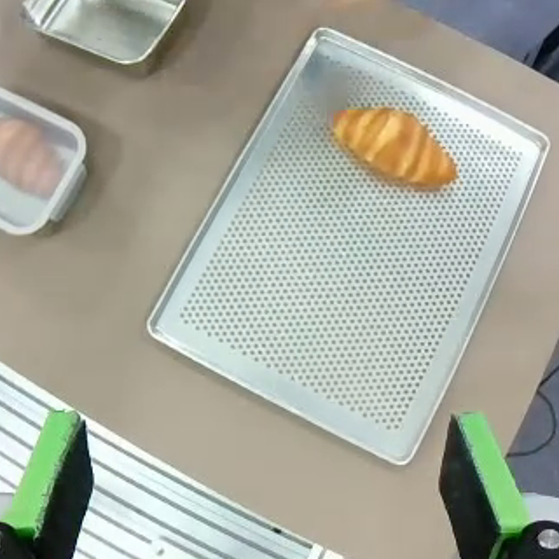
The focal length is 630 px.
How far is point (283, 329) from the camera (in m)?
0.653
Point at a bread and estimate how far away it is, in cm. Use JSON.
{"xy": [13, 147], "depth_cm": 65.7}
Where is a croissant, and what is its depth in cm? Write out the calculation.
Location: (386, 138)
Edge pixels: (348, 108), (447, 183)
Apparent size = √((447 − 348)² + (183 − 108)²) = 124 px
True size ≈ 13.3 cm
Depth = focal length × true size ÷ apparent size = 630 × 13.3 ÷ 124 = 67.6 cm
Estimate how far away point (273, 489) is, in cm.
61.9
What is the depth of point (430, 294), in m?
0.656
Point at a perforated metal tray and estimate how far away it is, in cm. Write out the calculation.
Location: (327, 287)
Edge pixels: (230, 178), (483, 304)
Apparent size = √((483 − 230)² + (304 − 178)²) = 283 px
True size ≈ 30.7 cm
Depth = focal length × true size ÷ apparent size = 630 × 30.7 ÷ 283 = 68.3 cm
